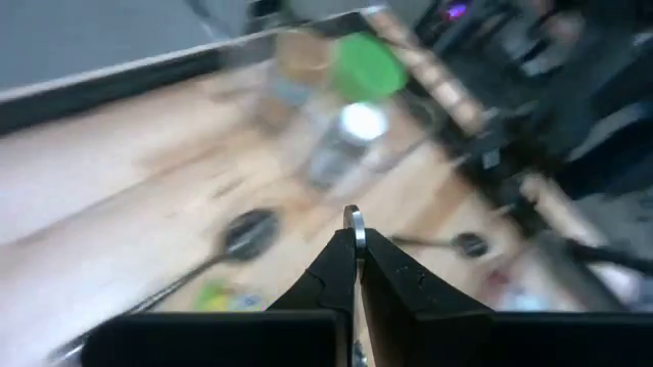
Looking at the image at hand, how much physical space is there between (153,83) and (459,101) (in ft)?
1.833

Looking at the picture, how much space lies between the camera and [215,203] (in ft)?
1.146

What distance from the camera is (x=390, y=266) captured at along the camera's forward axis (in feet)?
0.252

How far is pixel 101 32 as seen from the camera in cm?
138.7

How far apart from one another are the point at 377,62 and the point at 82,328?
51.7 cm

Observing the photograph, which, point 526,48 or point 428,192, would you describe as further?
point 526,48

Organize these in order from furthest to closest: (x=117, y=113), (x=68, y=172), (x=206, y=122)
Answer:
(x=206, y=122)
(x=117, y=113)
(x=68, y=172)

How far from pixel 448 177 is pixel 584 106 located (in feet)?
0.659

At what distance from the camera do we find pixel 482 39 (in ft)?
8.564

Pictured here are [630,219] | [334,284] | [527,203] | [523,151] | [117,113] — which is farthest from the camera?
[630,219]

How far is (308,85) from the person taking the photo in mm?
363

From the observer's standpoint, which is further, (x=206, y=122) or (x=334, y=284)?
(x=206, y=122)

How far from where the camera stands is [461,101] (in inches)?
26.79

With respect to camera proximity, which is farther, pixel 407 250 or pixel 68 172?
pixel 407 250

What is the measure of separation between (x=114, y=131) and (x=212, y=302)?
20.5cm

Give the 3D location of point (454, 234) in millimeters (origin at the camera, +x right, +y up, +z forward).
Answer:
(188, -75, 484)

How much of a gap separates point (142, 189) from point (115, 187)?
22 millimetres

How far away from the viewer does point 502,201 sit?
1.799ft

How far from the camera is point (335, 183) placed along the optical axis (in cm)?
40.7

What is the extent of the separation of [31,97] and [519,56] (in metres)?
3.088

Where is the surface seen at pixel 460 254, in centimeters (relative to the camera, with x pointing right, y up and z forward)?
(19.2, -10.1, 47.0)

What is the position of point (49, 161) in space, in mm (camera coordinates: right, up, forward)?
(-252, 20, 301)

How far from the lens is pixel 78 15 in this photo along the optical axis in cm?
137.6
